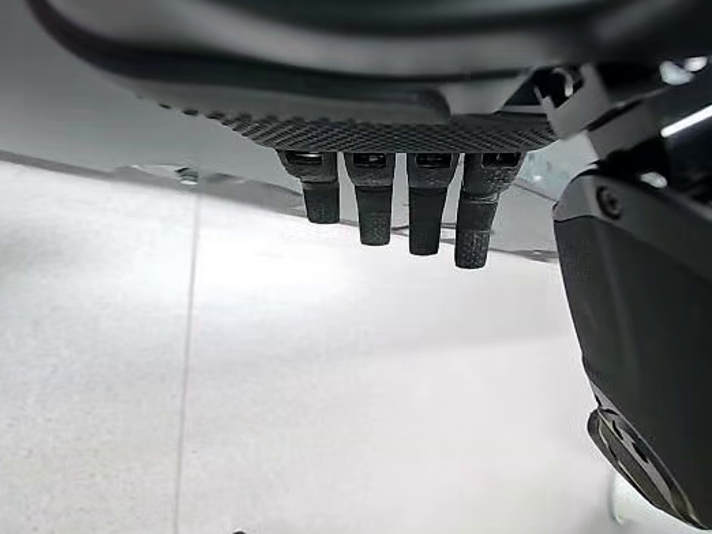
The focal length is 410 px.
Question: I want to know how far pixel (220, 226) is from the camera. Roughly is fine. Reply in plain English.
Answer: Estimated at 23 inches.

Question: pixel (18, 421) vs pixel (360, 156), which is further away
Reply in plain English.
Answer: Pixel (18, 421), it's more distant.

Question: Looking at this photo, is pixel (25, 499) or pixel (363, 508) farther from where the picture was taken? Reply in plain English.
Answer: The more distant is pixel (363, 508).

